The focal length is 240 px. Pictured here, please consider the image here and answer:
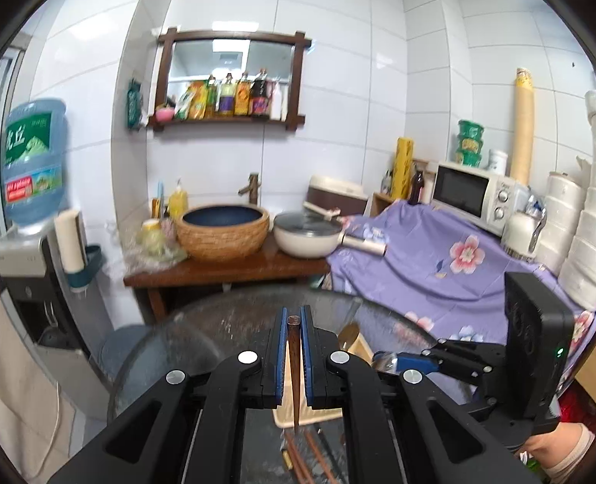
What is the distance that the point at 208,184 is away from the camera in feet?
3.532

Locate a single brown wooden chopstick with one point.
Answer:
(294, 376)

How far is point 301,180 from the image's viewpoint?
4.008ft

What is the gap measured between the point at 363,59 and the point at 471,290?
4.319ft

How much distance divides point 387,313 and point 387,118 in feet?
3.820

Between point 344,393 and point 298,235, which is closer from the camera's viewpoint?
point 344,393

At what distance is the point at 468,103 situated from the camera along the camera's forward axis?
0.906m

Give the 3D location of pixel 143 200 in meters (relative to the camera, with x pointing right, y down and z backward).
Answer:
(-0.721, -0.203, -0.914)

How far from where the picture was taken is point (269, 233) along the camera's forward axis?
1145 mm

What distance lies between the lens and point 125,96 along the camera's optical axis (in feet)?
1.818

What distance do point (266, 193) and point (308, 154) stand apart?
30.0 cm

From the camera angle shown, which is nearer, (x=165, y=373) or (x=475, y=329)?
(x=165, y=373)

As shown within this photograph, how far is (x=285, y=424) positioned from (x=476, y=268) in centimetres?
83.0

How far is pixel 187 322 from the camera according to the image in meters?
0.525

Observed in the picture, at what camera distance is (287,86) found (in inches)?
39.41

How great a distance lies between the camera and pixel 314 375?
0.070 metres

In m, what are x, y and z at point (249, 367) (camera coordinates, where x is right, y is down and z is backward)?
(-0.017, 0.043, -0.071)
